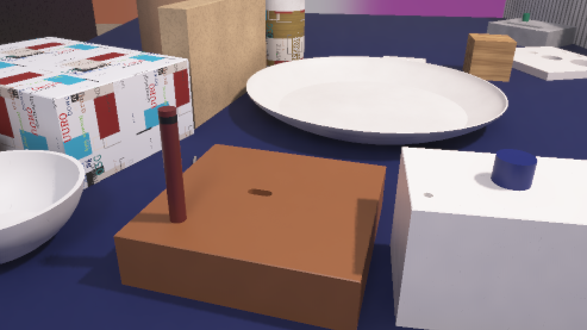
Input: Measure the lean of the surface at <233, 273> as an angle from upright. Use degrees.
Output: 0 deg
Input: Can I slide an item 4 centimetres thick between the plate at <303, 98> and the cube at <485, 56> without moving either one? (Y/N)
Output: Y
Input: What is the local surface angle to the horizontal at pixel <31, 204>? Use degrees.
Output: 38 deg
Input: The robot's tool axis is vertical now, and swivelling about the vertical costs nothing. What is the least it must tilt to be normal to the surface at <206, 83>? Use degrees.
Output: 90 deg
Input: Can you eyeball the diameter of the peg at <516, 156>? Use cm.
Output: 2 centimetres
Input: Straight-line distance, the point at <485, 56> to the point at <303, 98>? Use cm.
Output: 27 centimetres
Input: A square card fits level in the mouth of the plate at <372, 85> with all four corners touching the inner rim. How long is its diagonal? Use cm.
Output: 27 centimetres
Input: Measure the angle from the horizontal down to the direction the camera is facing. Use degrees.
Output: 26 deg
